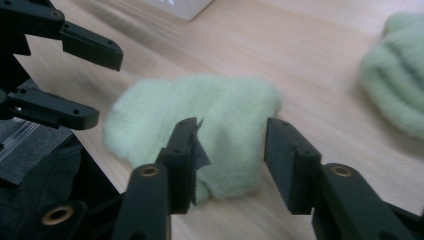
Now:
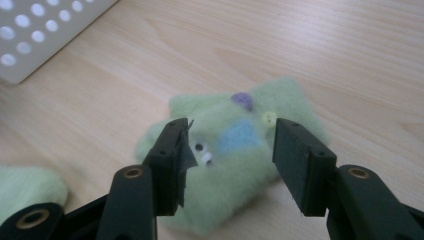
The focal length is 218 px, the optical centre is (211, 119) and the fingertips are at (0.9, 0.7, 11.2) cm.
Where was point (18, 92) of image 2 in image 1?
[190, 28]
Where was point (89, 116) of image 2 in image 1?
[271, 45]
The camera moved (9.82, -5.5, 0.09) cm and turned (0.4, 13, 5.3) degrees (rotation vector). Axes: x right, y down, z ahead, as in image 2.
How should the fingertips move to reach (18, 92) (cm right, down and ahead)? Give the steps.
Match in image 1: (190, 28)
Lens distortion: small
With the camera's turn undone = (190, 28) rotated by (-0.4, -13, -5.3) degrees = (129, 30)
Disparity in x = 129 - 18 = 111 px
Pixels from centre = 129 - 211 = -82 px
Depth = (focal length · move right - pixels from centre · move ahead) / disparity = (218 · 9.82 - (-82) · 0.09) / 111 = (2140.76 - (-7.38)) / 111 = 2148.14 / 111 = 19.4 cm
Right of the camera ≈ -17.4 cm
Down from the camera ≈ -2.5 cm
Offset = (right, down, depth) - fingertips = (-17.4, -2.5, 19.4) - (0.9, 0.7, 11.2) = (-18.3, -3.2, 8.2) cm
Would the fingertips close on that exact spot? no
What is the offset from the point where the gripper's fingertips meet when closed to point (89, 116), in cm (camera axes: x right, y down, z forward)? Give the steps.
Match in image 1: (271, 45)
Lens distortion: small
With the camera's turn undone = (271, 45) rotated by (-0.4, -13, -5.3) degrees = (213, 46)
Disparity in x = 213 - 89 = 124 px
Pixels from centre = 213 - 211 = 2 px
Depth = (focal length · move right - pixels from centre · move ahead) / disparity = (218 · 9.82 - 2 · 0.09) / 124 = (2140.76 - 0.18) / 124 = 2140.58 / 124 = 17.3 cm
Right of the camera = (x - centre x) · depth / focal length = (89 - 211) · 17.3 / 218 = -9.7 cm
Down from the camera = (y - centre y) · depth / focal length = (116 - 119) · 17.3 / 218 = -0.2 cm
Offset = (right, down, depth) - fingertips = (-9.7, -0.2, 17.3) - (0.9, 0.7, 11.2) = (-10.6, -0.9, 6.1) cm
Would the fingertips close on that exact spot? no
